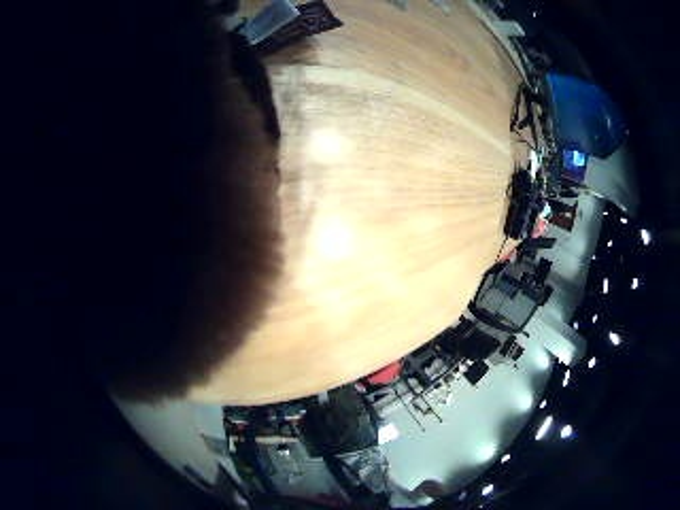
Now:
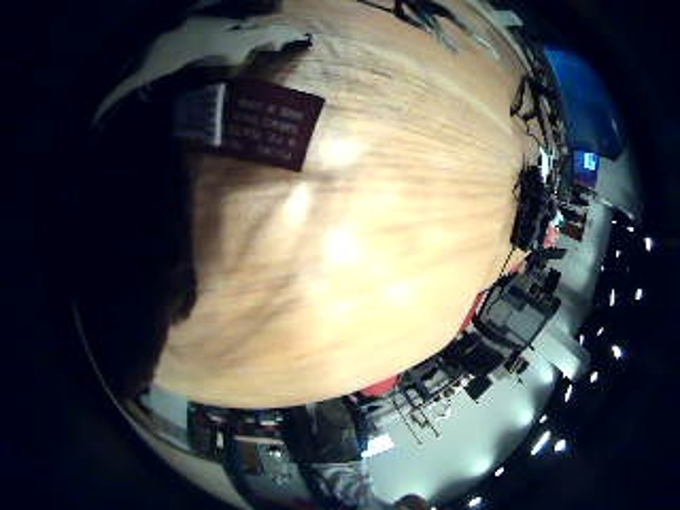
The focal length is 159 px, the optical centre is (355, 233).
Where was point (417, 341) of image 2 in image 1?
[442, 309]
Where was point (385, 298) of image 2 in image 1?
[434, 272]
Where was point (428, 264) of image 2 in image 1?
[456, 249]
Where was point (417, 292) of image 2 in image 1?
[449, 268]
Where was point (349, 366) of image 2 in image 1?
[401, 331]
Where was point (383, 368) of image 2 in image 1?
[418, 335]
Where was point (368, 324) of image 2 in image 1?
[422, 292]
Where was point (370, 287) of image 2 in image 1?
[429, 265]
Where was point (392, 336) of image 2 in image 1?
[430, 303]
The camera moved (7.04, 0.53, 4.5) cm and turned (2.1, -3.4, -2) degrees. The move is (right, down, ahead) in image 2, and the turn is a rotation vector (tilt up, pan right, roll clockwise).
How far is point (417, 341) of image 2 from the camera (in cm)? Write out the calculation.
Same point in image 1: (442, 309)
Lens distortion: too large to triangulate
Depth ≈ 15.6 cm
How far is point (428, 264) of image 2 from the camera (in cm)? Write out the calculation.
Same point in image 1: (456, 249)
Lens distortion: too large to triangulate
Depth ≈ 10.9 cm
